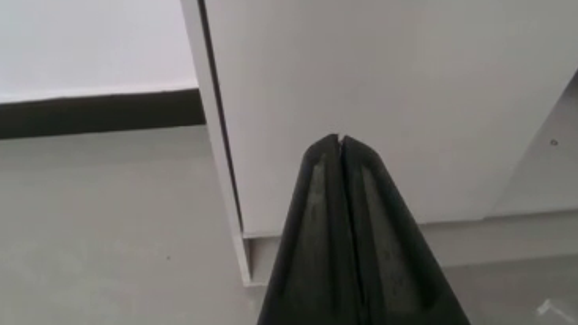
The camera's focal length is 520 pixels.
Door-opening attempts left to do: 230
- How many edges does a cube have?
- A cube has twelve edges.
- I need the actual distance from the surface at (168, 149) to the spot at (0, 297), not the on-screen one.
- 28.2 cm
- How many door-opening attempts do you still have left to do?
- 230 attempts
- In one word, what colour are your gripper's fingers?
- Black
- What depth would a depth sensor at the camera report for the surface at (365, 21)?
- 33.1 cm
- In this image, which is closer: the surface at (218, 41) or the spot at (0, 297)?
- the surface at (218, 41)
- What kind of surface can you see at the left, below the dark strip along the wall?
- A smooth grey floor
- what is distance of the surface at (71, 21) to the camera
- 61.9 cm
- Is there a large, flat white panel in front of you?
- Yes, there is
